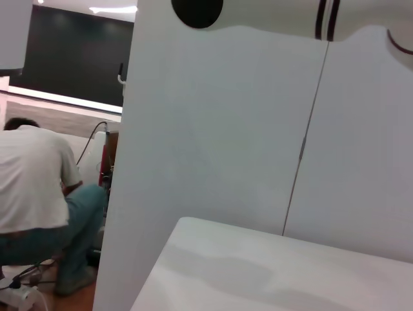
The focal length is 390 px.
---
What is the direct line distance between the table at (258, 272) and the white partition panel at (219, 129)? ~290 millimetres
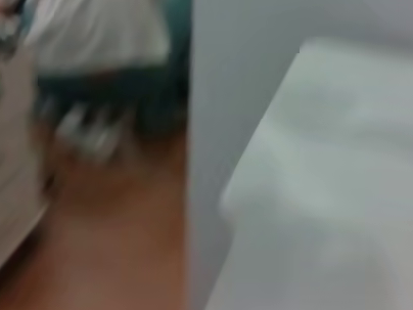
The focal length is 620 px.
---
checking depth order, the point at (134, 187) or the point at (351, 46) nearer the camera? the point at (351, 46)
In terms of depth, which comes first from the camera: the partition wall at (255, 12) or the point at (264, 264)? the point at (264, 264)
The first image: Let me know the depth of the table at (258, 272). ~583 millimetres
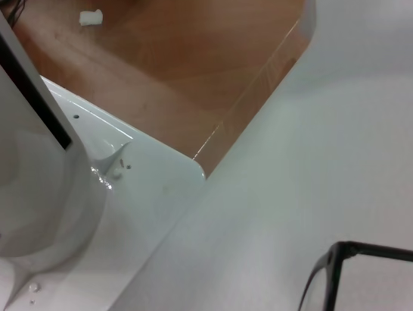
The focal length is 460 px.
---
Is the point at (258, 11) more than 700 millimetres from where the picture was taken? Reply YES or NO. YES
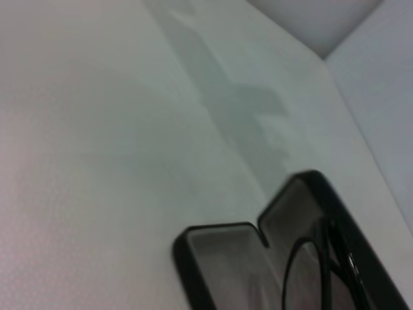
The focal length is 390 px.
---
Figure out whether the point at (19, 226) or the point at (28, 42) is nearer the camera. the point at (19, 226)
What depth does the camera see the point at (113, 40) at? ~276 millimetres
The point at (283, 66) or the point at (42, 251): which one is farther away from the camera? the point at (283, 66)
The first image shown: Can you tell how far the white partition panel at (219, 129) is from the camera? ~759 millimetres
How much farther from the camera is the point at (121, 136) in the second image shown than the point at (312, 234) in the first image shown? 1087 millimetres
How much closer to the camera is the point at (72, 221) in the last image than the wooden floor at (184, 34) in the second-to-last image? 1017 millimetres
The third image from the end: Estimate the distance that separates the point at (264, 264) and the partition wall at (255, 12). ~446 millimetres
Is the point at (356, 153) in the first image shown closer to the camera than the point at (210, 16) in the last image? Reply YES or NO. NO
